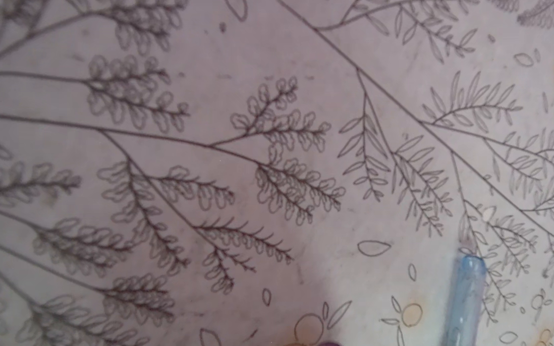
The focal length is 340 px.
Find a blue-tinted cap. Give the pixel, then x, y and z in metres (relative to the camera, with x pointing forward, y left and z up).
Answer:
[459, 323], at (0.103, -0.061, -0.048)

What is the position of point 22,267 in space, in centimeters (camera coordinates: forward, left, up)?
(7.3, 4.8, -1.7)

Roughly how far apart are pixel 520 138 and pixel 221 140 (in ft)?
0.315

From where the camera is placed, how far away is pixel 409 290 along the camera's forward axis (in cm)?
9.9

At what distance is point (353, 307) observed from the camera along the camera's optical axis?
0.095 meters

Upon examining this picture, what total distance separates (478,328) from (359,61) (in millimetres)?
94

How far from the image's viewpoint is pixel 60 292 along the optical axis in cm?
7.5

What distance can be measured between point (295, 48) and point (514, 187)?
3.42 inches

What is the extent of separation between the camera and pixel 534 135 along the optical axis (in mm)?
104

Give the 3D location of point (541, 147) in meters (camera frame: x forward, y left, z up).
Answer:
(0.106, -0.093, 0.009)

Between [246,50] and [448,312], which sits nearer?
[246,50]

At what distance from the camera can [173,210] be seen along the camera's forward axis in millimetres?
78

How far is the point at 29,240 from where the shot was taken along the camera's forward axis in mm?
72

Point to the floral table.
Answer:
(120, 39)

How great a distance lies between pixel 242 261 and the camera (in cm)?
8.4

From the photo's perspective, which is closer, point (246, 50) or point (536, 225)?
point (246, 50)

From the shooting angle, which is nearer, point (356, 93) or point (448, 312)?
point (356, 93)

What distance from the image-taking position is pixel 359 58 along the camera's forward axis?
0.084m
